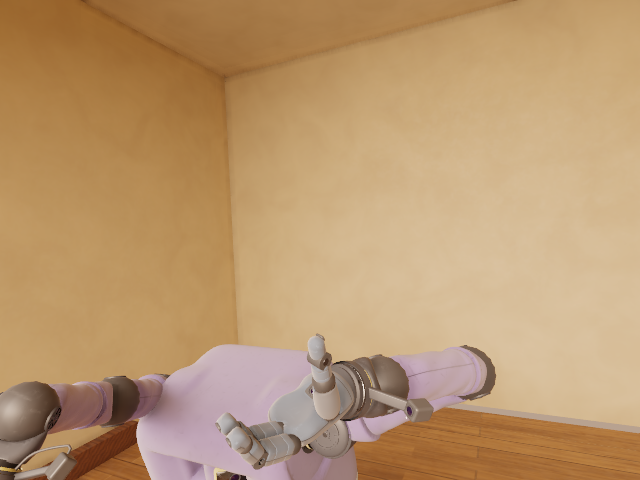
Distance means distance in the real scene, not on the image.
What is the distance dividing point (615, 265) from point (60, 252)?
358.5 cm

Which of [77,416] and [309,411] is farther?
[77,416]

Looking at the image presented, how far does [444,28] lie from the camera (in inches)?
119.22

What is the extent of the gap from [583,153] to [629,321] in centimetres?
116.8

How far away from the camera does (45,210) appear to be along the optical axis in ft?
7.61

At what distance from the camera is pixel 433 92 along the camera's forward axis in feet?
10.10

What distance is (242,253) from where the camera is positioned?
389.4 centimetres

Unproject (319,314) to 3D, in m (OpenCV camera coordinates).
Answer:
(-0.005, 0.679, 3.562)

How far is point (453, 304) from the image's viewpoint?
307.1 cm

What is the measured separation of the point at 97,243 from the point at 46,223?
0.34 m

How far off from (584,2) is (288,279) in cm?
306.2

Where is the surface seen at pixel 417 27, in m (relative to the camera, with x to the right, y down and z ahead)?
(0.777, -1.694, 3.113)

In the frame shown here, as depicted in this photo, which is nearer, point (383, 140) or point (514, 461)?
point (514, 461)

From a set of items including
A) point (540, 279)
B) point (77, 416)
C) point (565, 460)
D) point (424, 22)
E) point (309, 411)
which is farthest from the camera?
point (424, 22)

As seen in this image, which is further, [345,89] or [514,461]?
[345,89]

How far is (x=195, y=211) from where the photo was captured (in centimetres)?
346.8

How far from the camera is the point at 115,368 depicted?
2.70 m

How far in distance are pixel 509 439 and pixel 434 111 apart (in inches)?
94.16

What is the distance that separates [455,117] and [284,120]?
4.997ft

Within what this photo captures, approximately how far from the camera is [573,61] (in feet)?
8.81

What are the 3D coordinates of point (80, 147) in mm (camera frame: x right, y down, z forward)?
(-1552, -599, 2531)

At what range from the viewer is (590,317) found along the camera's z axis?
269.6 cm

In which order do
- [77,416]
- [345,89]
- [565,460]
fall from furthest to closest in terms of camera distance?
[345,89] → [565,460] → [77,416]
